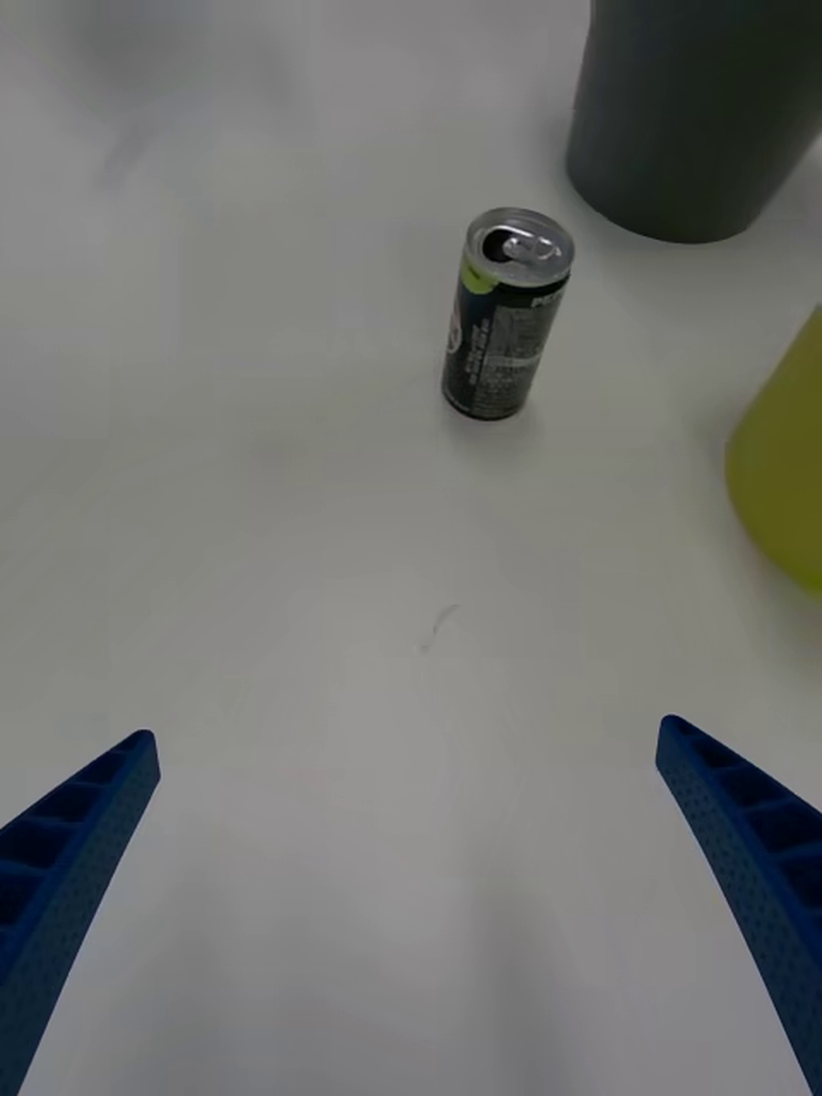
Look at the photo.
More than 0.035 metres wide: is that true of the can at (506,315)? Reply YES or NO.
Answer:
YES
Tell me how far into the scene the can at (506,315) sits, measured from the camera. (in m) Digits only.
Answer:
0.317
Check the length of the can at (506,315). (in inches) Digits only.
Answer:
4.4
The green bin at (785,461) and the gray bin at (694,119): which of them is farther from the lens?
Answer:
gray bin
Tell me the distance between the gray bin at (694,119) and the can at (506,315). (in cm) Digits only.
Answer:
21.5
